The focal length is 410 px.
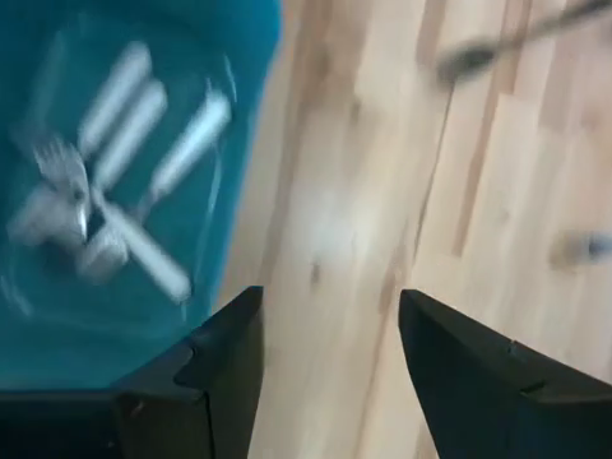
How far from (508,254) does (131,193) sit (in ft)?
1.09

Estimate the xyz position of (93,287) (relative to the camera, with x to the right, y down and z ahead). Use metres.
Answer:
(-0.164, 0.045, 0.313)

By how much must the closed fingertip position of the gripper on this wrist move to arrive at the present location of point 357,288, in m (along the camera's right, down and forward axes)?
(0.037, 0.031, 0.248)

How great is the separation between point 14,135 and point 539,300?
460mm

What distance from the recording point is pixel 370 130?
14.02 inches

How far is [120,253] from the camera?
31.3 cm

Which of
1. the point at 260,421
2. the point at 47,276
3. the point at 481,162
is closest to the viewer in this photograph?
the point at 47,276

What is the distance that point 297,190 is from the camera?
346 millimetres

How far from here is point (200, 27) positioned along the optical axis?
30.1 cm

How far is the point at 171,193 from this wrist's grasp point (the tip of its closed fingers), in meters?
0.25

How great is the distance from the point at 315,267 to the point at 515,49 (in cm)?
26.9

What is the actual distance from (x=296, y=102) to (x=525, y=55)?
218 mm

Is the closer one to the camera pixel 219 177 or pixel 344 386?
pixel 219 177

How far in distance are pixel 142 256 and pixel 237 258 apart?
7.4cm

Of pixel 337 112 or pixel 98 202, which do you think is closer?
pixel 98 202

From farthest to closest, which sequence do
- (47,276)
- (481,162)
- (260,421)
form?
(481,162) → (260,421) → (47,276)

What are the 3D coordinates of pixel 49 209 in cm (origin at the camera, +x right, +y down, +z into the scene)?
(-19.2, -1.5, 30.2)

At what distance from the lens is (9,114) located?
11.18 inches

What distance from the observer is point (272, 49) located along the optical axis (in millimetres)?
243

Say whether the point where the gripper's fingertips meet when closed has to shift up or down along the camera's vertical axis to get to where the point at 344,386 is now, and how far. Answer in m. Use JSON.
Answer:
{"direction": "down", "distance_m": 0.117}

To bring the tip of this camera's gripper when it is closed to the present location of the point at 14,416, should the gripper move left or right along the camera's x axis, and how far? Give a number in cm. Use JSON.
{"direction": "left", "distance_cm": 3.3}

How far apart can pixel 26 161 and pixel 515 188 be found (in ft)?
1.34

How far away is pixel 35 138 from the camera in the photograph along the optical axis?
0.990ft

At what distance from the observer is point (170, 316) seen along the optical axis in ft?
1.06

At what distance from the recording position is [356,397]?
35.9 cm

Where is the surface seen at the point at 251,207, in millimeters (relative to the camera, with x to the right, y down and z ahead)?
(-45, -18, 340)

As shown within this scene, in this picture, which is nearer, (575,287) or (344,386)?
(344,386)
